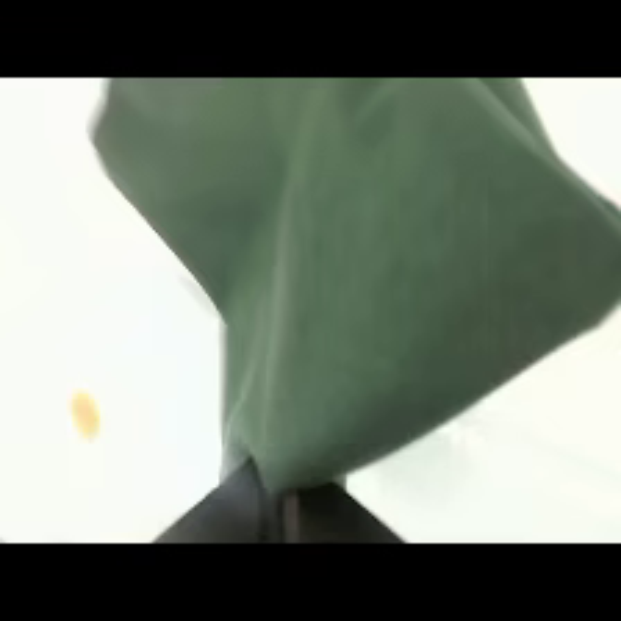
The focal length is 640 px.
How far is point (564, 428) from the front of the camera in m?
0.261

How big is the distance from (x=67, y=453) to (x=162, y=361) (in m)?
0.167

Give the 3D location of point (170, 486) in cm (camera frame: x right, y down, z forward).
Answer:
(-7.1, 10.2, 45.6)

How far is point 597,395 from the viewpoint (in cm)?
24.9

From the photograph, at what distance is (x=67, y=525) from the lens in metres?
0.566

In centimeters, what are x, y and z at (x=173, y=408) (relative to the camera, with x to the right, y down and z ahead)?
(-6.6, 4.4, 43.7)

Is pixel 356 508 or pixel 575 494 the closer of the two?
pixel 356 508

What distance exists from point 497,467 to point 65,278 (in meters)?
0.353

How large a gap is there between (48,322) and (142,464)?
0.147 m

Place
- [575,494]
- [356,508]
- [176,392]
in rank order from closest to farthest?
[356,508] < [575,494] < [176,392]

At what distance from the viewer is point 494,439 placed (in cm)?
28.2

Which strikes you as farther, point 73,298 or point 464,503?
point 73,298

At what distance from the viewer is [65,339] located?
513mm

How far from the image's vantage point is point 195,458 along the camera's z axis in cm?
43.0

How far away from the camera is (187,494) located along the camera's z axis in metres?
0.444

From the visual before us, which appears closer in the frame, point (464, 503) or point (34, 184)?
point (464, 503)

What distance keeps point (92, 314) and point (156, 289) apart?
0.081 metres

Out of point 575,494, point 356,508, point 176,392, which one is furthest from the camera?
point 176,392

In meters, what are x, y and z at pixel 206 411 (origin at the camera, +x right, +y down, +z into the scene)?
(-0.041, 0.043, 0.413)

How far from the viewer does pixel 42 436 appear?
0.565 metres

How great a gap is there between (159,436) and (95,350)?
0.291ft

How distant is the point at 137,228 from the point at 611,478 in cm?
31.3

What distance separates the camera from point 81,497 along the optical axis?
0.542 m
